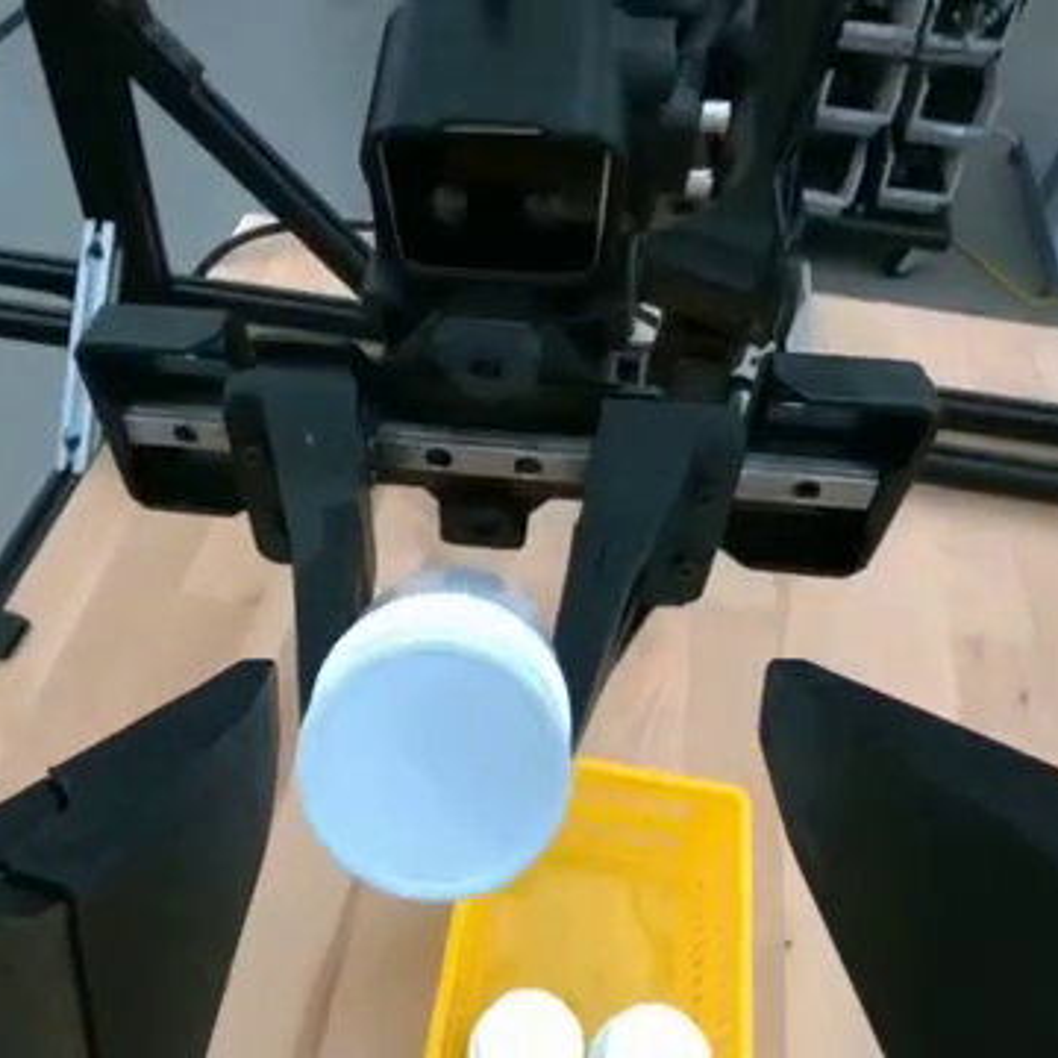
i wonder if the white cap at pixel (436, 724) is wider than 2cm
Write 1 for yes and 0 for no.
1
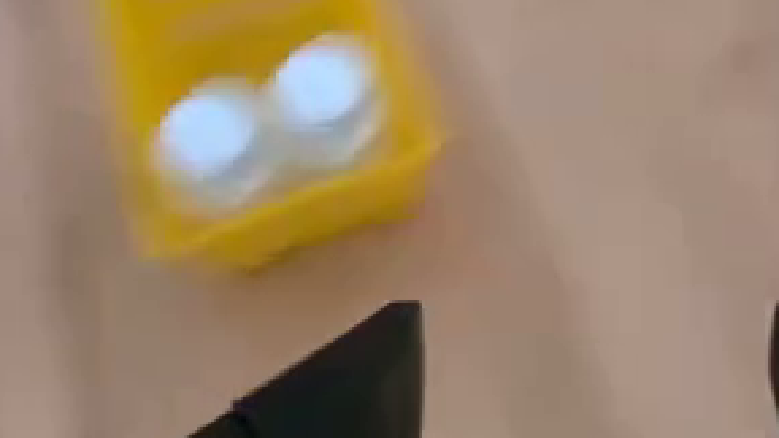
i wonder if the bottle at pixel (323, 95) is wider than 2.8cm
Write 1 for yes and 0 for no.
1
